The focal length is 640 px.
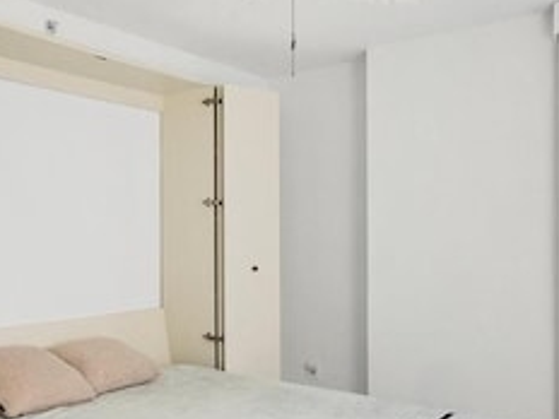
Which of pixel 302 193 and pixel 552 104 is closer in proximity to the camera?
pixel 552 104

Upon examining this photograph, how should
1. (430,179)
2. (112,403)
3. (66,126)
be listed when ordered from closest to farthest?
(112,403), (66,126), (430,179)

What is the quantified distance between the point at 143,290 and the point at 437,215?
178 centimetres

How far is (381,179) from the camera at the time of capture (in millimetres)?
4061

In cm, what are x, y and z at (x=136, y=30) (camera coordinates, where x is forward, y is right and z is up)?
(363, -84, 102)

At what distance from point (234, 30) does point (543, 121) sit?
1723mm

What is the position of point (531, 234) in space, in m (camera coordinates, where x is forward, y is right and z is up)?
(3.62, 1.31, -0.14)

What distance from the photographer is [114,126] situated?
360cm

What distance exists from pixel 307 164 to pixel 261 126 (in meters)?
0.67

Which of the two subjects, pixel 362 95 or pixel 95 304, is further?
pixel 362 95

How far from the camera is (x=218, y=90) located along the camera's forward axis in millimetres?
3769

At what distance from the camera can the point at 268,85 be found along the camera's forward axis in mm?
4800

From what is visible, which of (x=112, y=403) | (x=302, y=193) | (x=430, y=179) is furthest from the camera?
(x=302, y=193)

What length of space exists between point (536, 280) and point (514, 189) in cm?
50

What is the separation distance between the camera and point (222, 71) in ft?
14.6

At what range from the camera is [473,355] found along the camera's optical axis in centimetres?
374

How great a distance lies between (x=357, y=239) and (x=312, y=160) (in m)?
0.65

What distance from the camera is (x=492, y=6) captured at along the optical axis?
11.3ft

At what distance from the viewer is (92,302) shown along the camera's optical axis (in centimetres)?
341

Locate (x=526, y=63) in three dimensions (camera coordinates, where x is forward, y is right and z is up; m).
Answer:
(3.63, 1.28, 0.77)

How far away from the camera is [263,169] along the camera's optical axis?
403 centimetres

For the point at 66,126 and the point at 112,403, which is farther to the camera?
the point at 66,126

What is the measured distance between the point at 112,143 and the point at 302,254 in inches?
64.6
